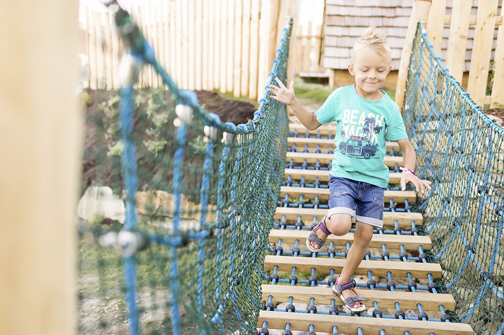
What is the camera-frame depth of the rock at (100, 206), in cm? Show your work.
Opposite edges: (77, 205), (124, 205)
True span across the view ≈ 9.0 cm
Apparent span = 124 − 77 = 47 px
Focal length ≈ 510 px
Depth = focal length × true span / apparent span = 510 × 9.0 / 47 = 97.7 cm
